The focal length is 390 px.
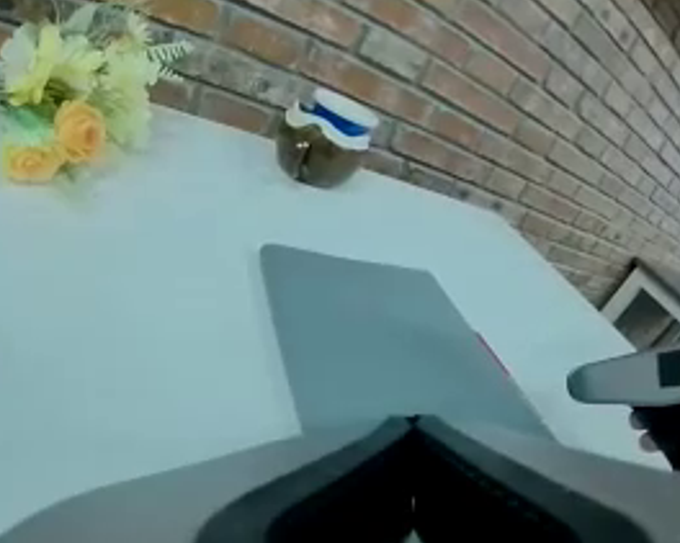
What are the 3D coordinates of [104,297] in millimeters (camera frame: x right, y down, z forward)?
(-121, 15, 193)

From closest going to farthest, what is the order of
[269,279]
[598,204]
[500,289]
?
[269,279]
[500,289]
[598,204]

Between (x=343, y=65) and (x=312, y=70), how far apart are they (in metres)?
0.047

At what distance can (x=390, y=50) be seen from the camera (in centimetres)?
53.3

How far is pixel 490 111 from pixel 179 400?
0.684m

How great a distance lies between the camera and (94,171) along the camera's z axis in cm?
26.6

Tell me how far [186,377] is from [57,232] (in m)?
0.118

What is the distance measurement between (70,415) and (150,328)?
0.197 ft

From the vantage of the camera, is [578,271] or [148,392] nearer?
[148,392]

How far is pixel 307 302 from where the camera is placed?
0.819ft

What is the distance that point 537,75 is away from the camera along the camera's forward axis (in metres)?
0.613

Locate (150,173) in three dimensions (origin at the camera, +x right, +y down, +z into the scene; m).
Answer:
(-0.152, -0.074, 0.296)

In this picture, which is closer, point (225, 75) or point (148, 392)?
point (148, 392)

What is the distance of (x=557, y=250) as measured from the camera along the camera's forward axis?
96.8cm

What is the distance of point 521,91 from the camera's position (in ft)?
2.058

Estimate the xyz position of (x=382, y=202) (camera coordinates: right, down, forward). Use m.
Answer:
(0.050, -0.084, 0.461)

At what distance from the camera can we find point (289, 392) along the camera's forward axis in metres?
0.198

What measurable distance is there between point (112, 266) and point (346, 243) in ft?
0.624

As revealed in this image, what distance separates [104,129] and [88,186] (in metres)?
0.040

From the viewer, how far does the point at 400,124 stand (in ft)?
2.034

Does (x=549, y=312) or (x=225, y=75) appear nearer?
(x=549, y=312)

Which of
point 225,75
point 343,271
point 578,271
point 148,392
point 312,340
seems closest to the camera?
point 148,392

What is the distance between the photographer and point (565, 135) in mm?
719
